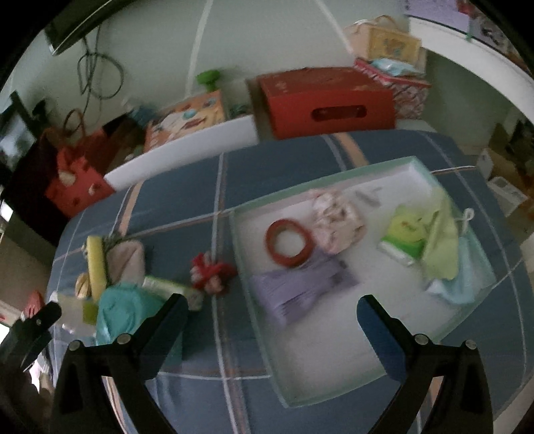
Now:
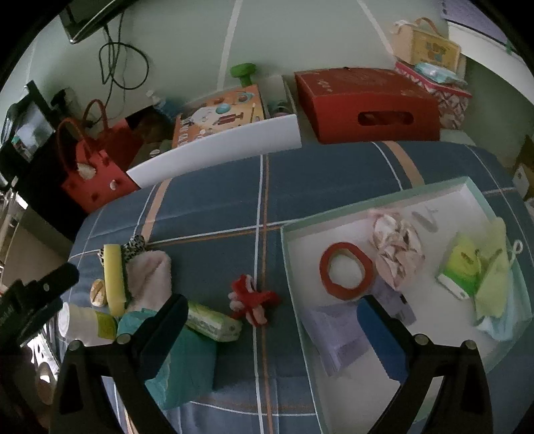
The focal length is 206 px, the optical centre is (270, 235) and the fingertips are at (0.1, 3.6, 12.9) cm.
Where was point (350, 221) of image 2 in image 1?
[295, 202]
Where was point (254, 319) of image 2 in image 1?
[212, 288]
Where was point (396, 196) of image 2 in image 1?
[336, 177]
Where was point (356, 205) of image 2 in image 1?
[296, 187]
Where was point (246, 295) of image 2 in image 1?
[204, 268]
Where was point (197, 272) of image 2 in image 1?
[166, 255]
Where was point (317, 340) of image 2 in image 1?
[262, 301]
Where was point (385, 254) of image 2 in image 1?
[319, 226]
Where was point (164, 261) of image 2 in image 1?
[139, 249]
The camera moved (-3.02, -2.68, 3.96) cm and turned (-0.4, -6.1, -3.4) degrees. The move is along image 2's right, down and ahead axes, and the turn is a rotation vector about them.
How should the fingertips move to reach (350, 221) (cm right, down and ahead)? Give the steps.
Match in image 1: (295, 202)
Lens distortion: too large to triangulate
Depth ≈ 22.8 cm
Right of the camera ≈ 9.4 cm
Down from the camera ≈ -1.7 cm
Offset = (right, down, depth) - fingertips = (9.4, -1.7, 22.8) - (0.1, 3.6, 12.9) = (9.3, -5.3, 9.9) cm
Would closing now pinch that exact spot? no
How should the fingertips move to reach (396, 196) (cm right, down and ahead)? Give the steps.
Match in image 1: (336, 177)
Lens distortion: too large to triangulate
Depth ≈ 20.7 cm
Right of the camera ≈ 14.9 cm
Down from the camera ≈ -4.6 cm
Offset = (right, down, depth) - fingertips = (14.9, -4.6, 20.7) - (0.1, 3.6, 12.9) = (14.8, -8.2, 7.8) cm
Would closing now pinch that exact spot? no
